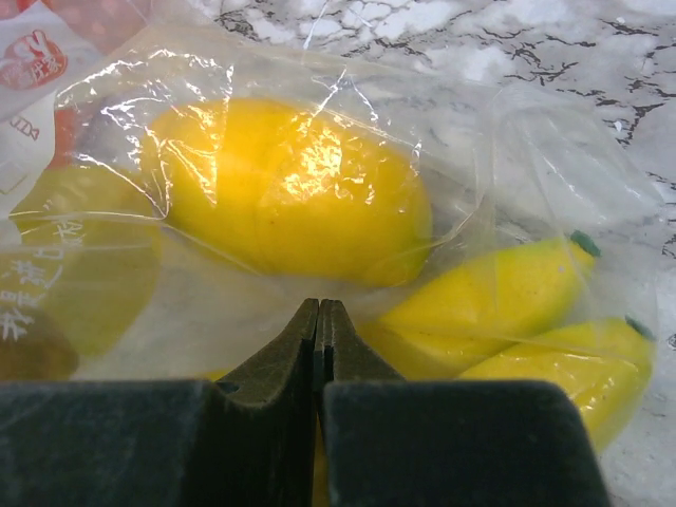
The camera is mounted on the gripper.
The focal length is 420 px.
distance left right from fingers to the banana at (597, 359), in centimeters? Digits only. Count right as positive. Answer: 7.5
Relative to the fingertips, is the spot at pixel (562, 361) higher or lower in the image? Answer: lower
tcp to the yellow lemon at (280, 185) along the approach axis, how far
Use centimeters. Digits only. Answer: 2.5
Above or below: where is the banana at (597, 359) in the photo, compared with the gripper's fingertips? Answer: below
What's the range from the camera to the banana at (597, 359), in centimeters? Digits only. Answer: 11.0
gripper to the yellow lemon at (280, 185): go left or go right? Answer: left
